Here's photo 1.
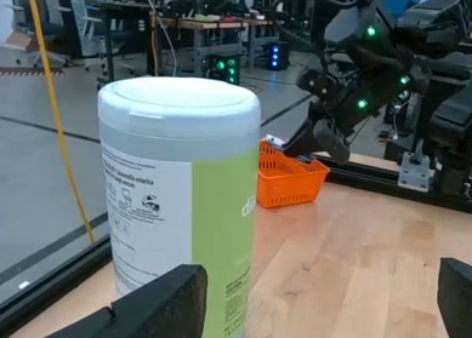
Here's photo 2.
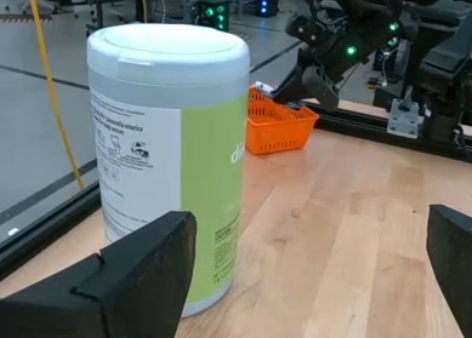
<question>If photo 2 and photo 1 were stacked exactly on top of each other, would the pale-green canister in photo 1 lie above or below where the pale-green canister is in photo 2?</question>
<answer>Below.</answer>
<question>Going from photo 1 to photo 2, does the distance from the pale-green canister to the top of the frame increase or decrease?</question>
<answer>Decrease.</answer>
